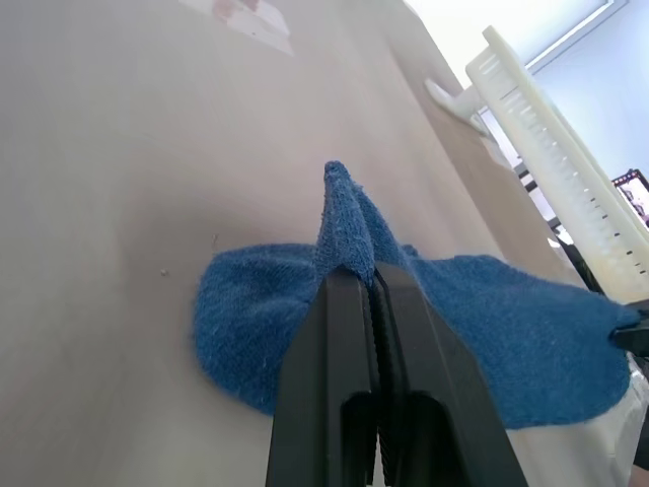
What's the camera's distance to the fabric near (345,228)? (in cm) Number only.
9.5
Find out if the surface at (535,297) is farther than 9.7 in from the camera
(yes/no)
No
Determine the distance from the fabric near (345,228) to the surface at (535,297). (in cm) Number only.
13.5
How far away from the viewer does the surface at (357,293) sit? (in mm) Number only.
77
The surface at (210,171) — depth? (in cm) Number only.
17.1
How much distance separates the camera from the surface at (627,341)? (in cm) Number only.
18.0
